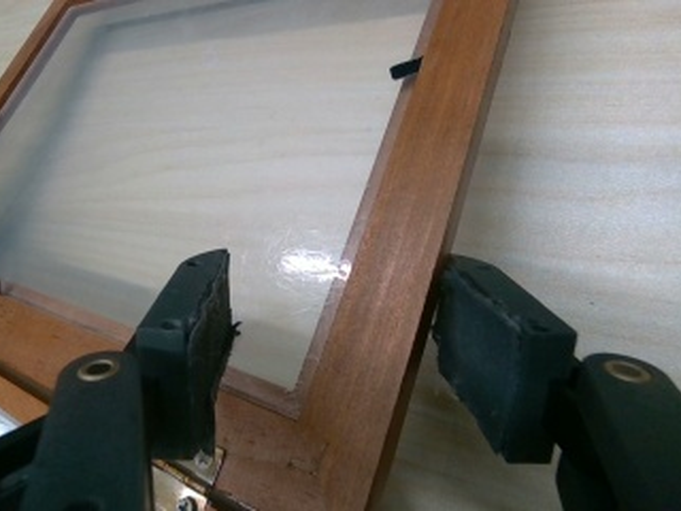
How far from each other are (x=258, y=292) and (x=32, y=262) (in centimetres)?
14.1

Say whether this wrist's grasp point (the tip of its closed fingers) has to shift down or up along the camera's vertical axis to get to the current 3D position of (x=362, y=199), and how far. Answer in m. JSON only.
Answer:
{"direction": "up", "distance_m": 0.025}

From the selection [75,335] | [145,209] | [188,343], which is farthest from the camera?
[145,209]

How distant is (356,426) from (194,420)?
0.03 m

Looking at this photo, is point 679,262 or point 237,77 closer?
point 679,262

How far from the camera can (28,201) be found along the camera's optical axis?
0.24 m

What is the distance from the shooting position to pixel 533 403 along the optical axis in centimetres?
7.1

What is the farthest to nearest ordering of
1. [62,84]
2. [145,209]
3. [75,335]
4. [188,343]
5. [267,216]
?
[62,84] → [145,209] → [267,216] → [75,335] → [188,343]

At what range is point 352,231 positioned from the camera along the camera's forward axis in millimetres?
145

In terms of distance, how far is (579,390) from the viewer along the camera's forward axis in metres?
0.07

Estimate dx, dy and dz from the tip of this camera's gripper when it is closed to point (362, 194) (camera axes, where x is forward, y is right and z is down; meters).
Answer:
(0.046, 0.010, -0.027)

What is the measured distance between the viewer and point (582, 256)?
12.7 cm

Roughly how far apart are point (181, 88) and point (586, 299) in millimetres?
193

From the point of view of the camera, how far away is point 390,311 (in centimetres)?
8.7

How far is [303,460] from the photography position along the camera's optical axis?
0.259ft

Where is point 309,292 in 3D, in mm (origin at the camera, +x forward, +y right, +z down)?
(154, -11, 12)

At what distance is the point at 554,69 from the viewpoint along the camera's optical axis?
0.15m

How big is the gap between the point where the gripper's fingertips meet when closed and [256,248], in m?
0.06

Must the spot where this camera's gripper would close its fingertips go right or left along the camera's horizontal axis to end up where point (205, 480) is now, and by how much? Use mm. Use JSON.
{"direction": "left", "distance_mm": 21}

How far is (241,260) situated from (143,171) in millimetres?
81

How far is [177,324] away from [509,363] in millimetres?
50

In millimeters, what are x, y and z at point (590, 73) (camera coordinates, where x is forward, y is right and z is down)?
(143, 73, -53)

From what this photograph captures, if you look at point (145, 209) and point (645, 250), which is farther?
point (145, 209)

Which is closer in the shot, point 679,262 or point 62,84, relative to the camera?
point 679,262

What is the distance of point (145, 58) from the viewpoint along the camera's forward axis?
0.790ft

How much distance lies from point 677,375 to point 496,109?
87 mm

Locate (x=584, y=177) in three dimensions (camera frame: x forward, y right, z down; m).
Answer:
(0.134, 0.066, -0.021)
